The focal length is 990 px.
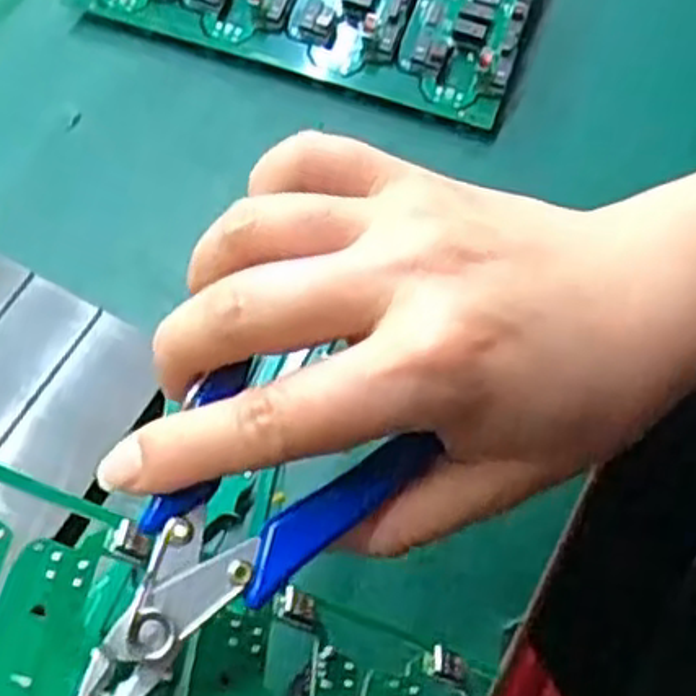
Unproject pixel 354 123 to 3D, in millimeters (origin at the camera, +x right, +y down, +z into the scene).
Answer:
(3, -92, 398)

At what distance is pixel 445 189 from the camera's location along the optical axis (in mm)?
247

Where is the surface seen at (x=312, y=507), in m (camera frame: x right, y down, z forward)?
(-0.008, 0.038, 0.241)

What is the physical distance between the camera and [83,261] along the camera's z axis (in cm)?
37.4

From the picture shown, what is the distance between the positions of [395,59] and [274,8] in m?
0.055

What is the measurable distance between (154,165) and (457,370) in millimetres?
221

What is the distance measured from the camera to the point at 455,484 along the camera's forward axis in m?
0.243

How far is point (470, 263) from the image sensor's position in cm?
22.4

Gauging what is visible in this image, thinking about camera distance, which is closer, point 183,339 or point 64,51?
point 183,339

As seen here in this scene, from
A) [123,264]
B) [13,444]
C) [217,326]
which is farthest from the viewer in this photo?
[123,264]

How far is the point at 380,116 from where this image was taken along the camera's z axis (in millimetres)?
396

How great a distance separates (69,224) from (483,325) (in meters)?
0.222

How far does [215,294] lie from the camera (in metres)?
0.224

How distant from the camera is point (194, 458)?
22.7 cm

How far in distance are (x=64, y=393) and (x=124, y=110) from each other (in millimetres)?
128

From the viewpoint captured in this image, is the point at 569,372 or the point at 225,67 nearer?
the point at 569,372

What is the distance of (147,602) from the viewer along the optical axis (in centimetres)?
23.0

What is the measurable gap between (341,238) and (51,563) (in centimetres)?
10.4

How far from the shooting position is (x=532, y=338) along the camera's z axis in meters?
0.219

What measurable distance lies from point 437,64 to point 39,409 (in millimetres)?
202

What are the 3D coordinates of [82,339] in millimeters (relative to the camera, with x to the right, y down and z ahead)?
(-92, -3, 349)

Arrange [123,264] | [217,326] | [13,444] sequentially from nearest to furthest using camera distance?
[217,326], [13,444], [123,264]

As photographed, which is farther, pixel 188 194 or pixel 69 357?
pixel 188 194
